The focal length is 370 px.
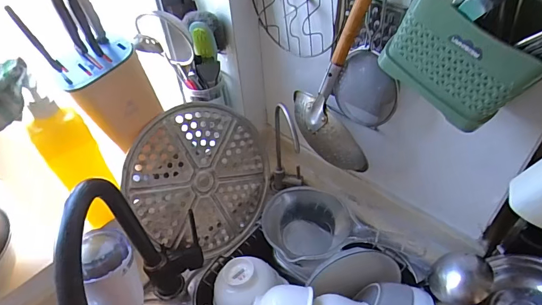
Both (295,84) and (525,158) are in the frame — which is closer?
(525,158)

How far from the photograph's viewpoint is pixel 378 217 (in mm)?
727

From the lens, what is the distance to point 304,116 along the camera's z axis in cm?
61.6

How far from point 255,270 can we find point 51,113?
393mm

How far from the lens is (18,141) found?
0.558 meters

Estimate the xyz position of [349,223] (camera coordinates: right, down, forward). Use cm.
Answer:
(14.8, 13.3, 70.0)

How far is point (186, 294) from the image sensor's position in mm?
674

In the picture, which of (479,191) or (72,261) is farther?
(479,191)

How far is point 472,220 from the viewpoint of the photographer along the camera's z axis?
0.619 meters

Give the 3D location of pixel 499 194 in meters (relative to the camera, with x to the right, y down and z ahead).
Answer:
(0.338, 0.062, 0.553)

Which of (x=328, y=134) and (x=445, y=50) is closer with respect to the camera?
(x=445, y=50)

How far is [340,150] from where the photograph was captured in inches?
24.02

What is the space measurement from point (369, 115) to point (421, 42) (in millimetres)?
181

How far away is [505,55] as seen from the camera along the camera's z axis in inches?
13.72

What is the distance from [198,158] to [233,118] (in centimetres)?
10.2

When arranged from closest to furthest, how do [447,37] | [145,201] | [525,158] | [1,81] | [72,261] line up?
[72,261] → [447,37] → [1,81] → [525,158] → [145,201]

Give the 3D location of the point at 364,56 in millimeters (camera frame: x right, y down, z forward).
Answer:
(134, -138, 536)

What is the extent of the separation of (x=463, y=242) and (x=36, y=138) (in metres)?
0.679

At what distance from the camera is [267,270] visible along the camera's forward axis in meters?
0.656

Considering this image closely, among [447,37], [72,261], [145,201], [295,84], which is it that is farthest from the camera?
[295,84]

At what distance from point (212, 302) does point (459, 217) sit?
45.2 cm

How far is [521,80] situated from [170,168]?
518 mm

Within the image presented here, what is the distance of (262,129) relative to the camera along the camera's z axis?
85.1 centimetres
